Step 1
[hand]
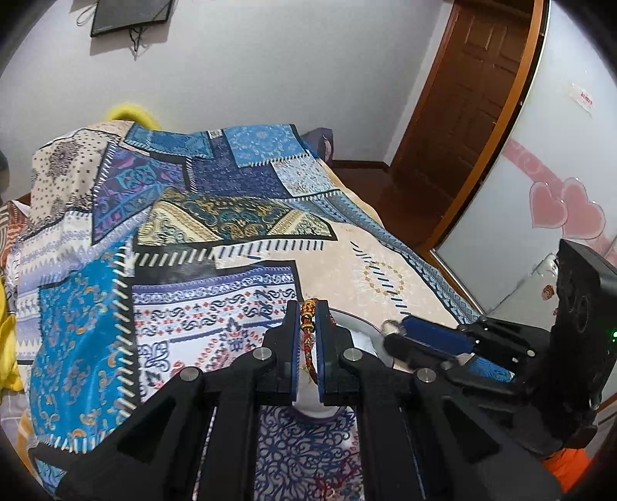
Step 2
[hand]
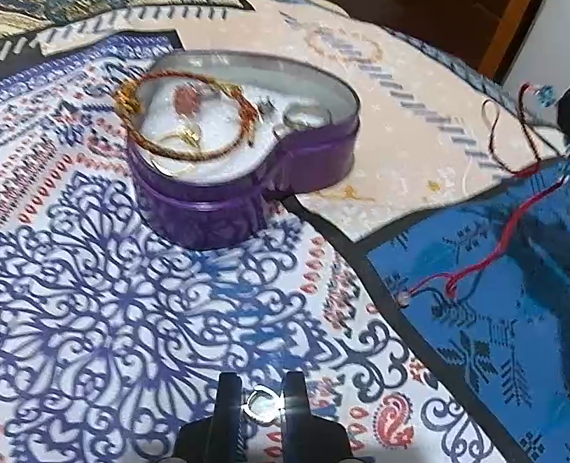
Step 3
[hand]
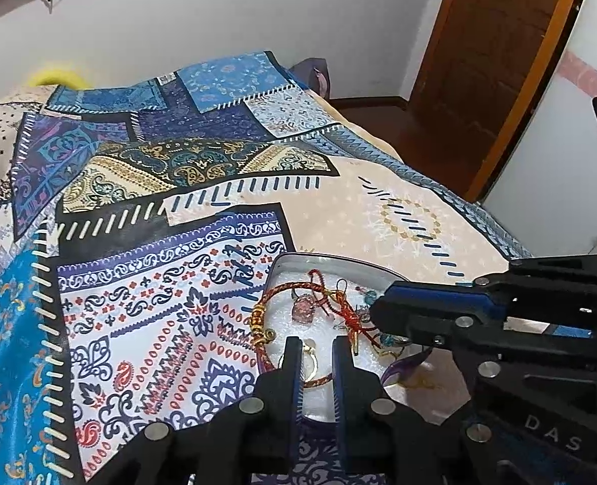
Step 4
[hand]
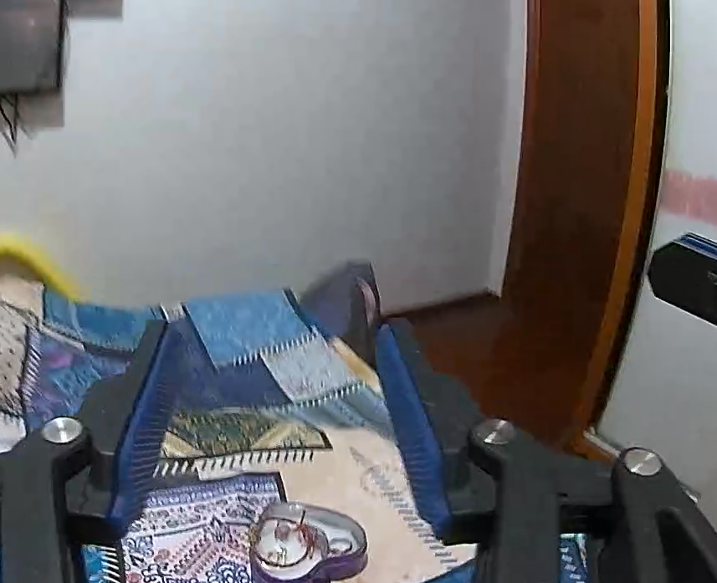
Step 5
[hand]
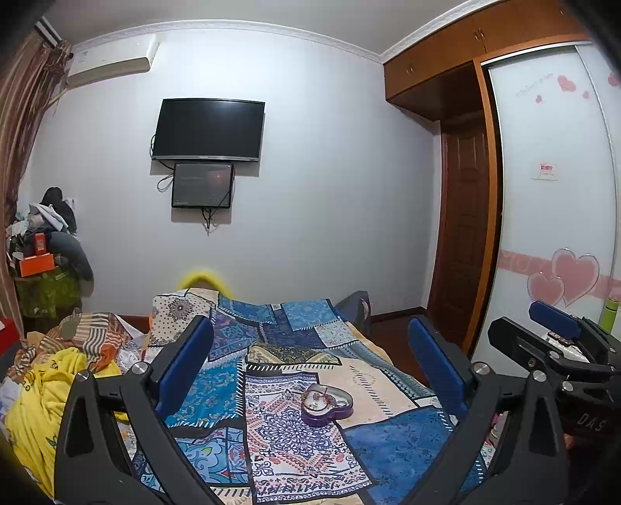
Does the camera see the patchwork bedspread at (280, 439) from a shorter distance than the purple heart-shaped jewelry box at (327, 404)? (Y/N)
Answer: Y
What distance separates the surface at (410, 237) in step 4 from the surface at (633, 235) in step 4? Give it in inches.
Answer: 42.8
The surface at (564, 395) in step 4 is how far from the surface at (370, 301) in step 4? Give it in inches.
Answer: 33.4
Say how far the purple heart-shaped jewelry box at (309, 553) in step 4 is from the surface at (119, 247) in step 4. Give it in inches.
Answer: 52.6
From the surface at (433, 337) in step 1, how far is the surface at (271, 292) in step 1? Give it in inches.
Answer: 5.9
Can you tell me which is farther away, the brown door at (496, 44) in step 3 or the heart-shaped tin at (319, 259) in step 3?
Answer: brown door
